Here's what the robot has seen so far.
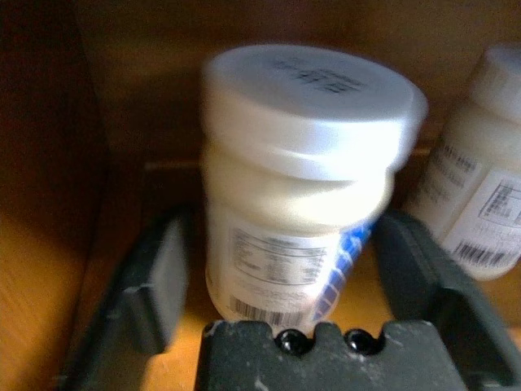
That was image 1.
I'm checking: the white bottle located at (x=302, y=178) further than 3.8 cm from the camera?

yes

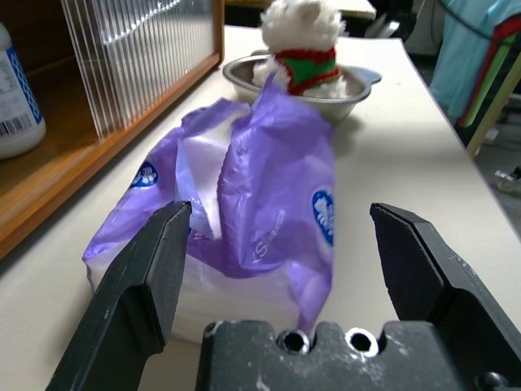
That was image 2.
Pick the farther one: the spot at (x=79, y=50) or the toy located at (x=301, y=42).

toy located at (x=301, y=42)

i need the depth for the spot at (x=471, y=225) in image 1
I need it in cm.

13.3

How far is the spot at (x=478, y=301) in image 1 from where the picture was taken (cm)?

6.6

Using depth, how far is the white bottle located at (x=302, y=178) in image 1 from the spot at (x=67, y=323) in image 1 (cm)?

11.4

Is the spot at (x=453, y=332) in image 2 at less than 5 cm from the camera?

no

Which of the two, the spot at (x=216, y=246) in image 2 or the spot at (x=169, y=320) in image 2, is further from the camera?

spot at (x=216, y=246) in image 2

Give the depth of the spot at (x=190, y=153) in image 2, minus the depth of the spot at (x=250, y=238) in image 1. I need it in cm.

6.5

